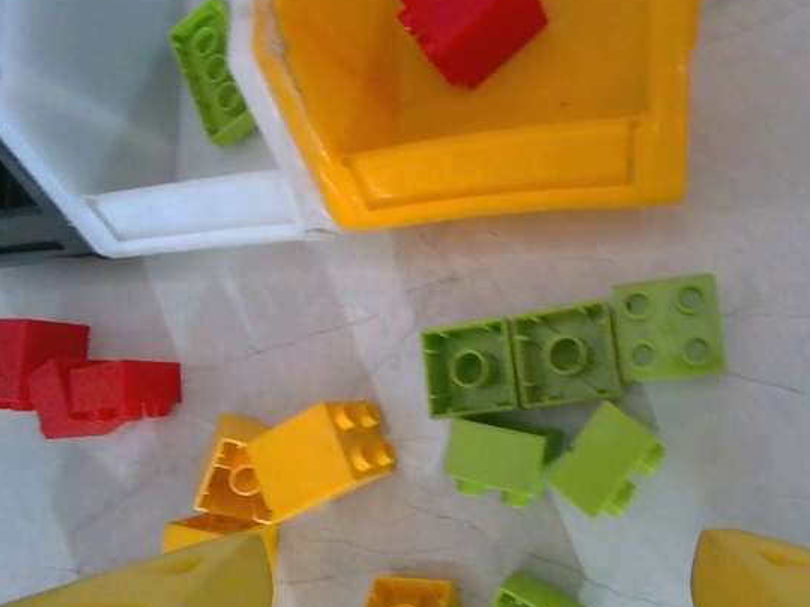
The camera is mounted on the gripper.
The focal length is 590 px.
Out of the orange-yellow bin at (x=577, y=126) and the white rectangular plastic bin at (x=96, y=116), the TCP is closer to the orange-yellow bin.
The lime green studded brick at (x=664, y=319) lies ahead of the gripper tips, along the gripper axis, by 4.0 inches.
Relative to my fingers, the lime green studded brick at (x=664, y=319) is on my right.
